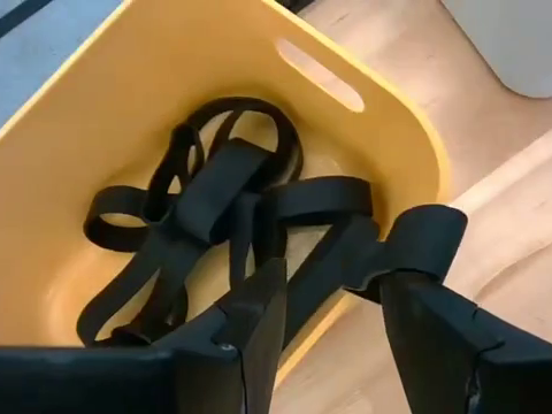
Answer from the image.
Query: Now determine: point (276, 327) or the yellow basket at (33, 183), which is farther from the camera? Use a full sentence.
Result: Ranking point (276, 327) and the yellow basket at (33, 183) by depth, the farther comes out as the yellow basket at (33, 183).
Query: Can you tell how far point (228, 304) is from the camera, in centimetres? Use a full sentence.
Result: The range from the camera to point (228, 304) is 7.6 cm.
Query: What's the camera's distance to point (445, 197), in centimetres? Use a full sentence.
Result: Point (445, 197) has a depth from the camera of 11.0 cm.
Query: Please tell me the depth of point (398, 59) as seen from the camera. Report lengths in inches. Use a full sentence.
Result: The estimated depth of point (398, 59) from the camera is 8.0 in.
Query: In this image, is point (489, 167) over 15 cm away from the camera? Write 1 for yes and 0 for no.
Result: 1
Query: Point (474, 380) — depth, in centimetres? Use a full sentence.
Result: The range from the camera to point (474, 380) is 5.9 cm.
